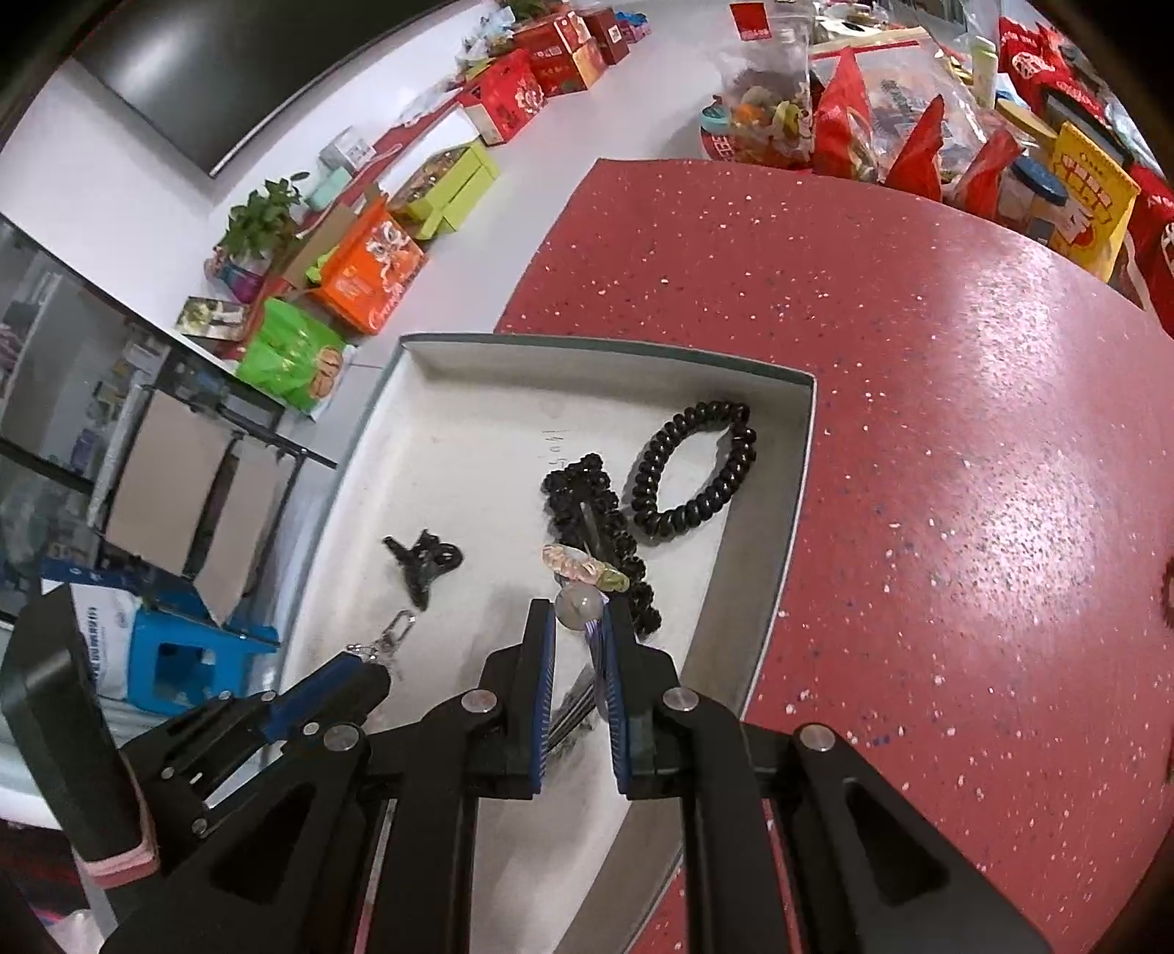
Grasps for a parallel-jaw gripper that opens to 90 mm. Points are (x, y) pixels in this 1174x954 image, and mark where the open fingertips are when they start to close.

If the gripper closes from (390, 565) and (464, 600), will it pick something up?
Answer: Yes

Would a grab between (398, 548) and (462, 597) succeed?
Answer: Yes

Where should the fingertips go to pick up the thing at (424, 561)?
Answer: [[397, 529], [480, 598]]

